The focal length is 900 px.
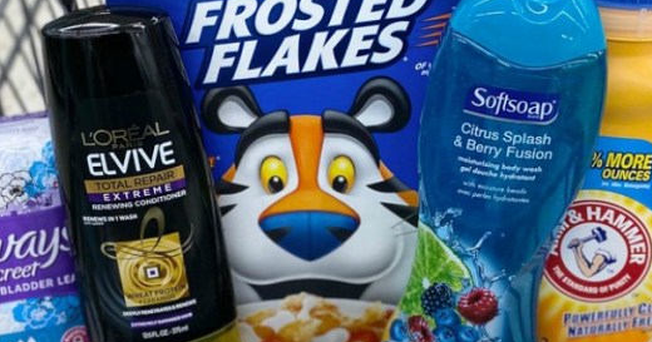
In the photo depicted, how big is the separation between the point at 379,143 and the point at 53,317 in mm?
206

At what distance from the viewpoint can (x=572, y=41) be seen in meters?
0.39

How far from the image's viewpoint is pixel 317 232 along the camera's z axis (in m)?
0.54

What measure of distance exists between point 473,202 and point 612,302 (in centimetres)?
11

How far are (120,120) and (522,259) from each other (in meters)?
0.21

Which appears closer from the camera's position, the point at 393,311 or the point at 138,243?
the point at 138,243

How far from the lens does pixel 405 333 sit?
0.50 m

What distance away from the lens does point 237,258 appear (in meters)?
0.54

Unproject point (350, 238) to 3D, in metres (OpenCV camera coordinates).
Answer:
(0.01, 0.04, 0.54)

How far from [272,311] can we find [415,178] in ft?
0.39

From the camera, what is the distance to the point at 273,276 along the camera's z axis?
54 centimetres

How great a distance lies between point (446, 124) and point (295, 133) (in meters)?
0.10

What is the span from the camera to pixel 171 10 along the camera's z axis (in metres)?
0.46

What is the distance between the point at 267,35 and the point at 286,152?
0.07 m

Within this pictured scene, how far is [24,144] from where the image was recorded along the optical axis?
19.0 inches

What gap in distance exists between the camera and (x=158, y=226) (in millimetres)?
461

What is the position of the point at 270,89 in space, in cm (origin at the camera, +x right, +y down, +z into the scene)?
(-3, -4, 48)

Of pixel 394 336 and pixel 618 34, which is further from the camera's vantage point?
pixel 394 336

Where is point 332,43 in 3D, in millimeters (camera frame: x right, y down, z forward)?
(4, -67, 471)

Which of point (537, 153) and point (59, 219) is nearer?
point (537, 153)

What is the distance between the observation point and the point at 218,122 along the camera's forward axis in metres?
0.49
